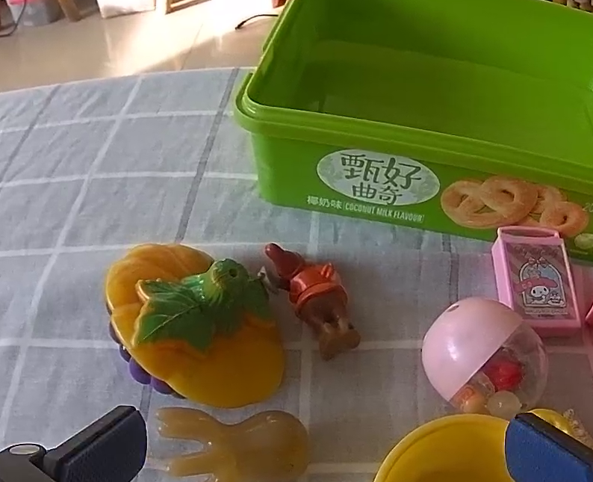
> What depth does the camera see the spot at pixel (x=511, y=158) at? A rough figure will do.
24 centimeters
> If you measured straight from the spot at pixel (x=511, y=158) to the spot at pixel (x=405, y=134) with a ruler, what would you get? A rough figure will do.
5 centimeters
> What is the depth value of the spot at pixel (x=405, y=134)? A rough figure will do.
25 centimeters
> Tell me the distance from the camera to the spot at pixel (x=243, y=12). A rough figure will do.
115 centimeters
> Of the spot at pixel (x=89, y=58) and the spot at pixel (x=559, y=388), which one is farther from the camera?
the spot at pixel (x=89, y=58)
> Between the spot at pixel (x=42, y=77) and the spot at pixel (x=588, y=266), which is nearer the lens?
the spot at pixel (x=588, y=266)
